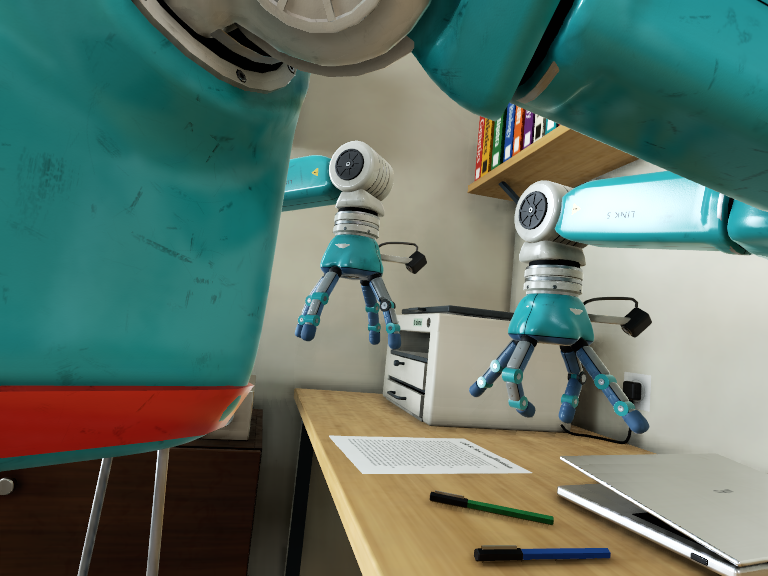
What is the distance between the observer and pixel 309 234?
4.866 feet

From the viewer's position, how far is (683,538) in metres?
0.48

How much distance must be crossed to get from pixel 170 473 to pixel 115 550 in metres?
0.16

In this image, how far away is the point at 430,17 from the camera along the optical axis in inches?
6.56

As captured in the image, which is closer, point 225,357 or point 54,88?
point 54,88

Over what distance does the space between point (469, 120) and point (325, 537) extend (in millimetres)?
1458

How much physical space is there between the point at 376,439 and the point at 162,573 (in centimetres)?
49.5

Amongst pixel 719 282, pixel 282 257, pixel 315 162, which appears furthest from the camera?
pixel 282 257

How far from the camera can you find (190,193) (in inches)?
8.00

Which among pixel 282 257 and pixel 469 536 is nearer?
pixel 469 536

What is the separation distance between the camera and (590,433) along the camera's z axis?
113.9 centimetres

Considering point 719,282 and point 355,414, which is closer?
point 719,282

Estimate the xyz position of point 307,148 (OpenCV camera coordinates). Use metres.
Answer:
(-0.246, -0.448, 1.500)

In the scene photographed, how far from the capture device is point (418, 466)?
0.70 metres

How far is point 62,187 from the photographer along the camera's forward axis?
160mm

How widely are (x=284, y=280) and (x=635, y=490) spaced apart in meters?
1.12

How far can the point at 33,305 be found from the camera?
0.508ft

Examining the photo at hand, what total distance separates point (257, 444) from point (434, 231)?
0.91 meters

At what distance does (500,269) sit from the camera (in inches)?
64.67

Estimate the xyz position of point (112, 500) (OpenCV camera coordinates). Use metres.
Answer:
(-0.513, 0.402, 0.882)

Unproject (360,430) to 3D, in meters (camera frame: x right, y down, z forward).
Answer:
(-0.046, 0.279, 0.914)

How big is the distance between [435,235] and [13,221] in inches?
58.23

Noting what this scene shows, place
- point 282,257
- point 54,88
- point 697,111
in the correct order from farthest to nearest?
1. point 282,257
2. point 697,111
3. point 54,88
